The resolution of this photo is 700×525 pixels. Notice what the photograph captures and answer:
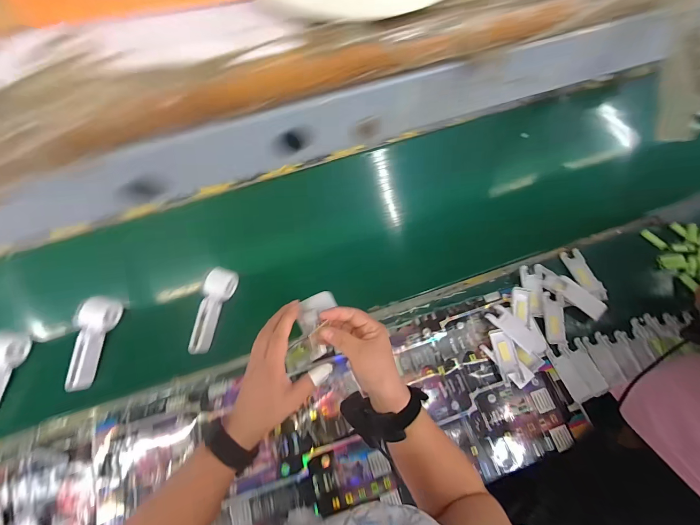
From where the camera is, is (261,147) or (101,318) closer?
(261,147)

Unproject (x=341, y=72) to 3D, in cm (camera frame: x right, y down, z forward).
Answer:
(-0.3, -6.6, 10.6)

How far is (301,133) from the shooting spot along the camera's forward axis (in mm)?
125

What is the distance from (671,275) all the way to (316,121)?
0.886m

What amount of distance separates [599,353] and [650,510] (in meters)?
0.245

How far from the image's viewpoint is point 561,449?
21.63 inches

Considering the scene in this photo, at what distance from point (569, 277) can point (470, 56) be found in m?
0.698

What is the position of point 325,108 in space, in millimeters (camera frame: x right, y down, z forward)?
(-10, -60, 118)

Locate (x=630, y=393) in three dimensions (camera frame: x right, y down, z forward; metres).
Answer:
(0.459, 0.214, 0.496)

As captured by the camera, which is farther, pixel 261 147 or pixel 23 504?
pixel 23 504

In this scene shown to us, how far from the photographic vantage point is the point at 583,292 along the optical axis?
62.2cm

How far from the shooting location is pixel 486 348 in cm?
60.8

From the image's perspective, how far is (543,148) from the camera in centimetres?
149.9

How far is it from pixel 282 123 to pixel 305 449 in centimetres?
59.7

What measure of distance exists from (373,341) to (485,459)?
0.386 m

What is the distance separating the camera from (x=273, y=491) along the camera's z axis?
1.756 feet

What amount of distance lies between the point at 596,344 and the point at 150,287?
130.7cm

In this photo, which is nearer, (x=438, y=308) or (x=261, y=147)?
(x=261, y=147)

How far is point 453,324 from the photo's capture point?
630 mm

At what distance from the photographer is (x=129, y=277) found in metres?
1.039

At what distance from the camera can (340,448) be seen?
56.2 centimetres
